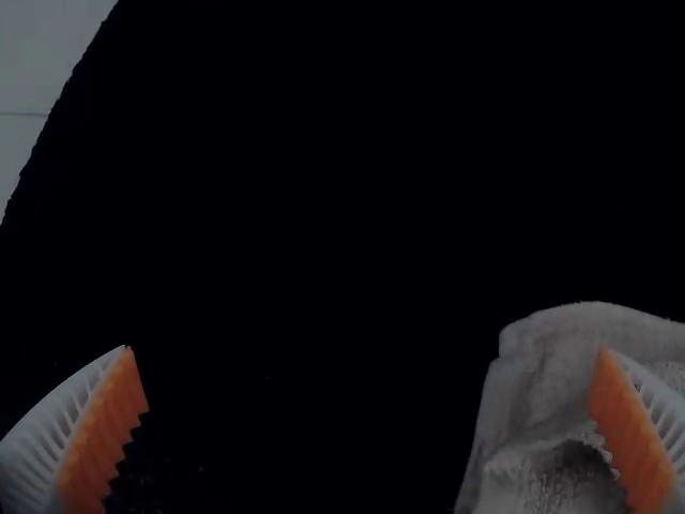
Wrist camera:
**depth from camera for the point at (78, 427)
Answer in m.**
about 0.089 metres

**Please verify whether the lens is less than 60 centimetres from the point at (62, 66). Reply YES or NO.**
YES

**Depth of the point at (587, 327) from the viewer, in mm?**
about 225 millimetres

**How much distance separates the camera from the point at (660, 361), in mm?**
about 223 millimetres

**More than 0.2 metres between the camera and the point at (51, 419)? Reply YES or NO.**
NO

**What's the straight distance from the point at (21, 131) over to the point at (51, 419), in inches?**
about 10.2 inches

